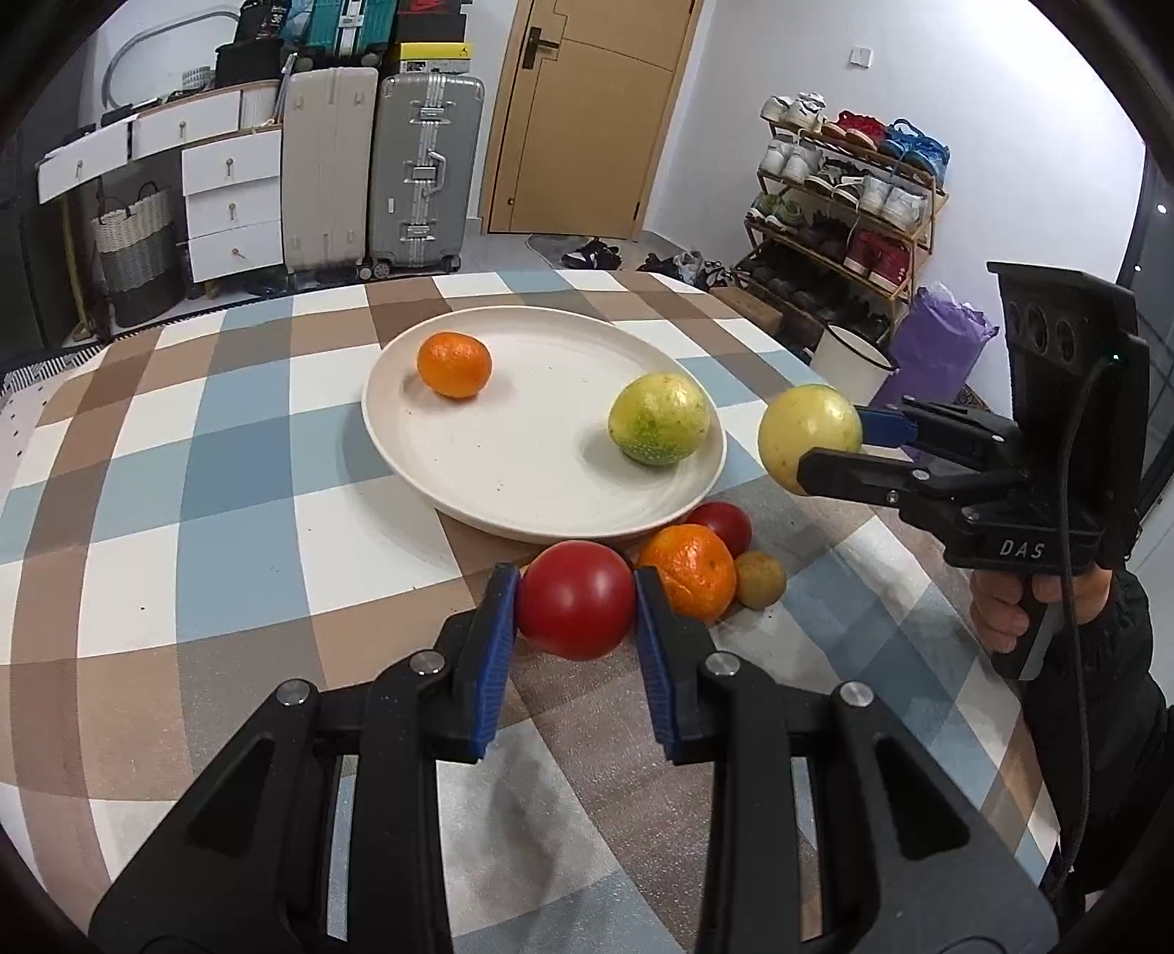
**Question:** Name the side of the brown fruit at pixel [760, 574] where the orange at pixel [454, 362] is, right or left.
**Answer:** Left.

**Question:** After turning the image 90 degrees clockwise, is the orange at pixel [454, 362] above or below the brown fruit at pixel [760, 574]?
**Answer:** Above.

